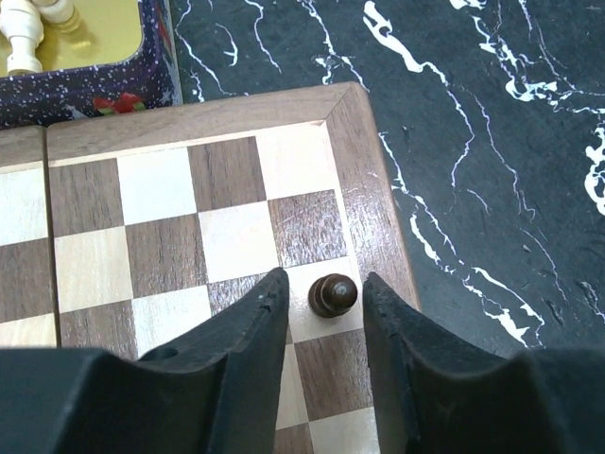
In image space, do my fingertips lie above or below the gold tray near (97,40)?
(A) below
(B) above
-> (A)
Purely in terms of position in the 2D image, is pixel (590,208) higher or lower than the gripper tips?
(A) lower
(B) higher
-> (B)
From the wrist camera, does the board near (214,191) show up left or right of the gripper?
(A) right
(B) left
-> (B)
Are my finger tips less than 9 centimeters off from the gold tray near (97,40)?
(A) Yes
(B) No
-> (B)
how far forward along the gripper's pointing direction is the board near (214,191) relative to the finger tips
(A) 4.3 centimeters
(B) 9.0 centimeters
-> (A)
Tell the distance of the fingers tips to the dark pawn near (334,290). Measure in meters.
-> 0.007 meters
